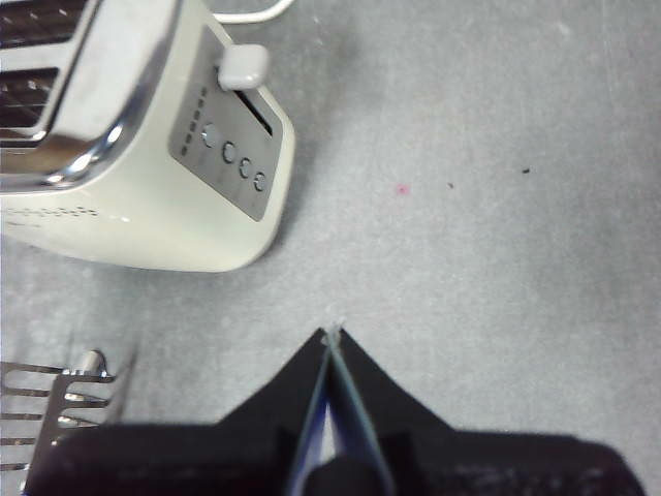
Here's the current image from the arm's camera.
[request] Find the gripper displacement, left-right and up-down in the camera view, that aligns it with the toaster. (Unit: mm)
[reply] 93mm left / 37mm up
